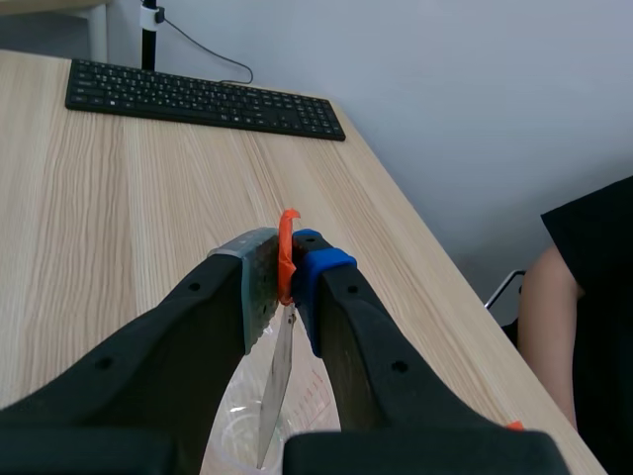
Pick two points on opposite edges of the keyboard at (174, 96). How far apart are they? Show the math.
True span ~ 40.8 cm
Endpoints: (67, 83), (335, 117)
Apparent span = sqrt((335 - 67)**2 + (117 - 83)**2) = 270 px
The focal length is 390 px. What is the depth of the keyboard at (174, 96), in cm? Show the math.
Distance from the camera = focal length * true span / apparent span = 390 * 40.8 / 270 = 58.9 cm
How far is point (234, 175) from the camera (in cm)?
51.3
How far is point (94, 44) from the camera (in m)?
0.845
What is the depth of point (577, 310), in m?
0.596
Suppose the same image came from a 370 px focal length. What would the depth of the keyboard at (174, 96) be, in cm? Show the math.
Distance from the camera = focal length * true span / apparent span = 370 * 40.8 / 270 = 55.9 cm
